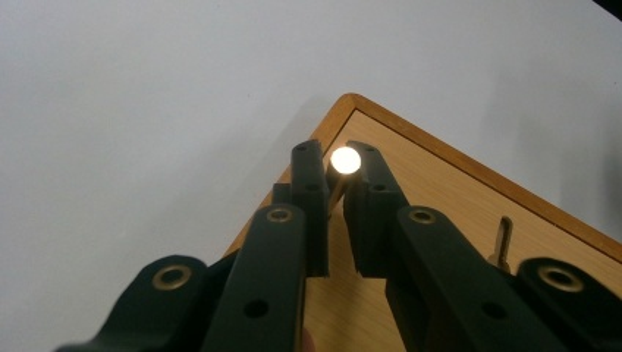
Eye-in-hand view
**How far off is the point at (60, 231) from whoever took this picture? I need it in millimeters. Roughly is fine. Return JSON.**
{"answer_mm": 105}

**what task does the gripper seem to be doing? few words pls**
Handling a small rod over a board

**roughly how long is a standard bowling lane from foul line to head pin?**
It's 60 feet, or about 18.3 metres, from the foul line to the head pin.

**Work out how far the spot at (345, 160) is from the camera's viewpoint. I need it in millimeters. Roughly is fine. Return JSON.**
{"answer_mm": 93}

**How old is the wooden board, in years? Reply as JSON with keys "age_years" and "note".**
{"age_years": null, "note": "can't tell the board's age from a photo"}

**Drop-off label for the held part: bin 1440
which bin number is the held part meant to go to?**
The held part should go to bin 1440.

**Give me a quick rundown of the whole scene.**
Two black gripper fingers with brass-colored inserts reach in from the bottom and hold a slim piece with a bright round end. Below is a light wood board with a darker rounded edge, lying on a plain pale grey-white surface. A small upright piece stands on the board off to the right.

